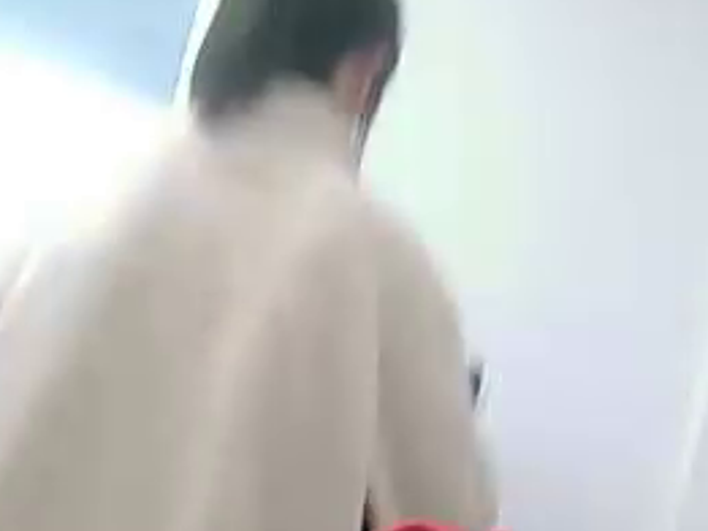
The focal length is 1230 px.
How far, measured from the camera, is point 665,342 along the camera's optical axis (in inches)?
69.37

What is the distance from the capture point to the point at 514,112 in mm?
1747

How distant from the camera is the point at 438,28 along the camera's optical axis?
176.2cm

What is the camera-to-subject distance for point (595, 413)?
1.795 meters

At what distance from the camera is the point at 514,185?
5.760 ft

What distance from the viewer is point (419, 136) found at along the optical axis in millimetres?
1772

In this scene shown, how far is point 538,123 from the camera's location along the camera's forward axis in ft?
5.712

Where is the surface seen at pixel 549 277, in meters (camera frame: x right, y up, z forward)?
(0.283, -0.016, 1.778)

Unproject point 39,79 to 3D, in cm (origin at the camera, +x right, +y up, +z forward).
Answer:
(-52.2, 30.9, 221.2)

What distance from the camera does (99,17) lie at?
2130 mm

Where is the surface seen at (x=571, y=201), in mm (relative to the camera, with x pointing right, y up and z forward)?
(308, 92, 1744)

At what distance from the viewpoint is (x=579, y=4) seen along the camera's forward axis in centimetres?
172.3
